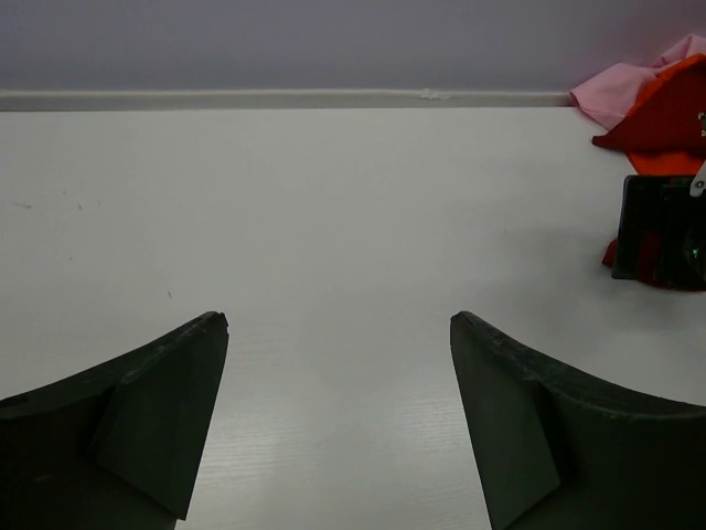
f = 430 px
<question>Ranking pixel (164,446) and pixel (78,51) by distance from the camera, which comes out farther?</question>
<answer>Pixel (78,51).</answer>
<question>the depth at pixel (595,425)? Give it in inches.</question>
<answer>2.4 in.</answer>
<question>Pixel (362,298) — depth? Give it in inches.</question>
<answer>17.1 in.</answer>
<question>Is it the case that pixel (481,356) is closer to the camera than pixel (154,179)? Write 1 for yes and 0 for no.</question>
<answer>1</answer>
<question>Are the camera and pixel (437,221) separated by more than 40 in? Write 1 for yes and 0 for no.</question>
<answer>0</answer>
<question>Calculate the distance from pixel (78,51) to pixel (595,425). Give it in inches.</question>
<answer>24.1 in.</answer>
